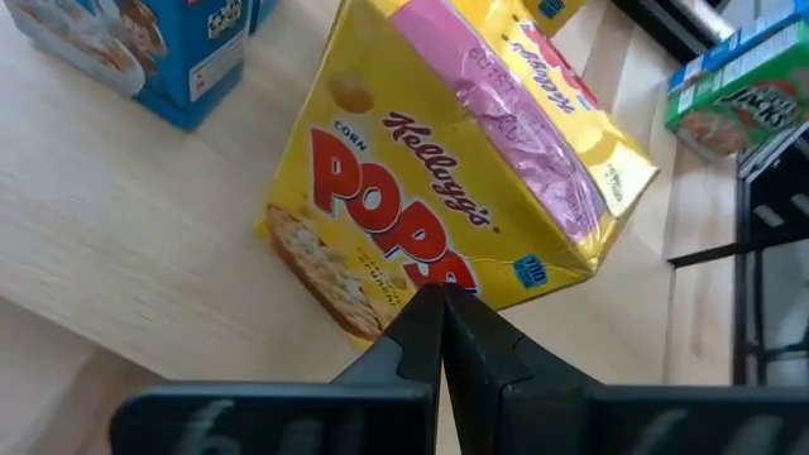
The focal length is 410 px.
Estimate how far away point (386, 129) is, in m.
0.089
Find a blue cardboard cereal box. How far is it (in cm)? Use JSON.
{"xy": [158, 48], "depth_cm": 13.7}
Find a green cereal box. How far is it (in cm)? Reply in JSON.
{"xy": [746, 101], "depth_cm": 38.1}
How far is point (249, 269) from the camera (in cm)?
16.9
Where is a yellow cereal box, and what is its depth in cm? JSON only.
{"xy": [462, 177], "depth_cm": 8.4}
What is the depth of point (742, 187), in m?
0.450
